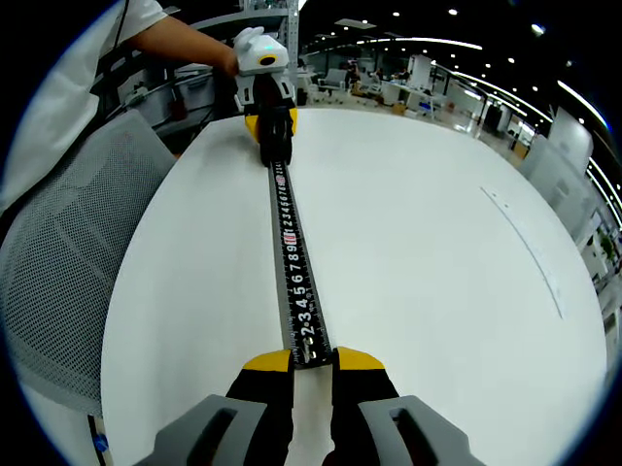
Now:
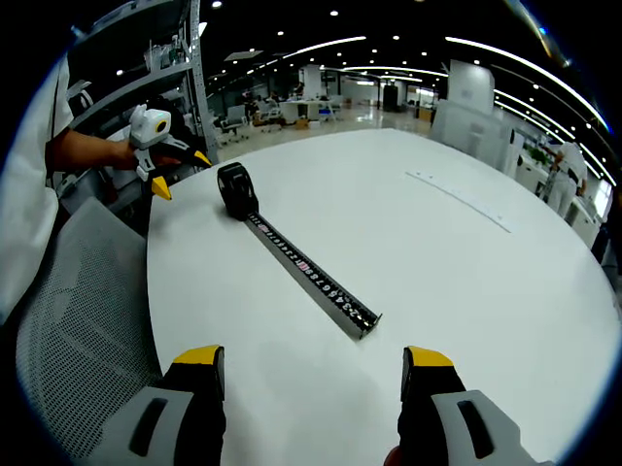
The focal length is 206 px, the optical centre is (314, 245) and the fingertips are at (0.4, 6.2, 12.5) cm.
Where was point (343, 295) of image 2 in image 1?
[310, 299]
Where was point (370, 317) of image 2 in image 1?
[322, 349]
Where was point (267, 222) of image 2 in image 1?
[288, 176]
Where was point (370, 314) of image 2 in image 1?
[325, 345]
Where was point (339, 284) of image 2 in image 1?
[314, 283]
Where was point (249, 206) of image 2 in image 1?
[277, 150]
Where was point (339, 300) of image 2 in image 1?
[301, 303]
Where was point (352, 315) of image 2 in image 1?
[303, 332]
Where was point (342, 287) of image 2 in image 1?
[315, 288]
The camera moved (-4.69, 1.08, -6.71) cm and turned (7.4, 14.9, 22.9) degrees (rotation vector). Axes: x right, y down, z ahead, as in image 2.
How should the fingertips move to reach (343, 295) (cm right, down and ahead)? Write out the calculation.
In image 1: (310, 299)
Lens distortion: small
Without the rotation = (310, 299) rotated by (-7.4, -14.9, -22.9) degrees = (284, 338)
Disparity in x = 284 − 343 = -59 px
Pixels from centre = 284 − 314 = -30 px
Depth = (focal length × move right − pixels from centre × move ahead) / disparity = (206 × (-4.69) − (-30) × (-6.71)) / (-59) = (-966.14 − 201.3) / (-59) = -1167.44 / (-59) = 19.8 cm
Right of the camera = (x − centre x) × depth / focal length = (343 − 314) × 19.8 / 206 = 2.8 cm
Down from the camera = (y − centre y) × depth / focal length = (295 − 245) × 19.8 / 206 = 4.8 cm
Offset = (right, down, depth) − fingertips = (2.8, 4.8, 19.8) − (0.4, 6.2, 12.5) = (2.4, -1.4, 7.3) cm
Would the fingertips close on that exact spot? no
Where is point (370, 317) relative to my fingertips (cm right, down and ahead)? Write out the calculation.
In image 1: (322, 349)
Lens distortion: small
Without the rotation = (322, 349) rotated by (-7.4, -14.9, -22.9) degrees = (317, 382)
Disparity in y = 382 − 317 = 65 px
Pixels from centre = 382 − 245 = 137 px
Depth = (focal length × move down − pixels from centre × move ahead) / disparity = (206 × 1.08 − 137 × (-6.71)) / 65 = (222.48 − (-919.27)) / 65 = 1141.75 / 65 = 17.6 cm
Right of the camera ≈ 5.2 cm
Down from the camera ≈ 6.6 cm
Offset = (right, down, depth) − fingertips = (5.2, 6.6, 17.6) − (0.4, 6.2, 12.5) = (4.8, 0.4, 5.1) cm
Would the fingertips close on that exact spot? no
